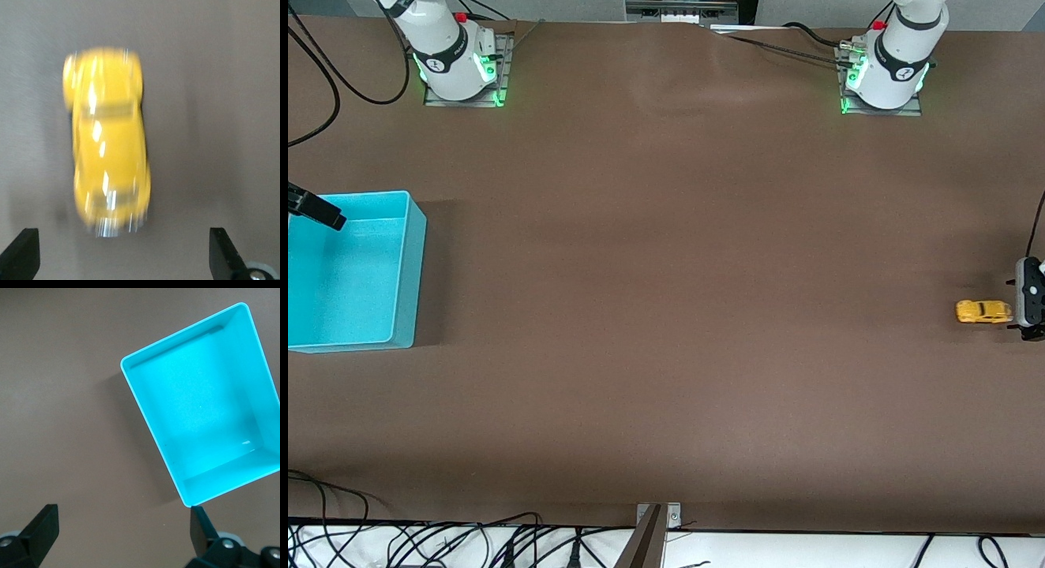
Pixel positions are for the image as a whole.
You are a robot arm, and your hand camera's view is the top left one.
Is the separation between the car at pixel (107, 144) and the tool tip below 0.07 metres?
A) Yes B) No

A)

